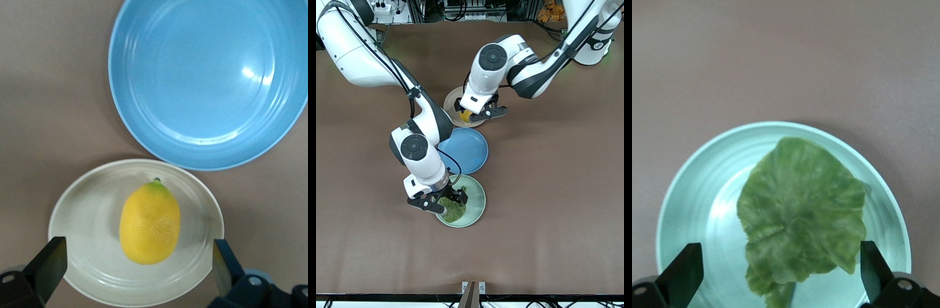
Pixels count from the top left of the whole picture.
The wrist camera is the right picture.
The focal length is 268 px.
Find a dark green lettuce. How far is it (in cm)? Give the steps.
Pixel: (802, 220)
Edge pixels: (801, 138), (801, 282)
Apparent size = 282 - 138 = 144 px
Actual size ≈ 10.8 cm
Distance = focal length * actual size / apparent size = 268 * 10.8 / 144 = 20.1 cm
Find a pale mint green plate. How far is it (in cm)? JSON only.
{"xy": [695, 188], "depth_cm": 22.4}
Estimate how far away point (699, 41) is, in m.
0.248
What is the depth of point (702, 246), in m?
0.233
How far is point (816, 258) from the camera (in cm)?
19.8
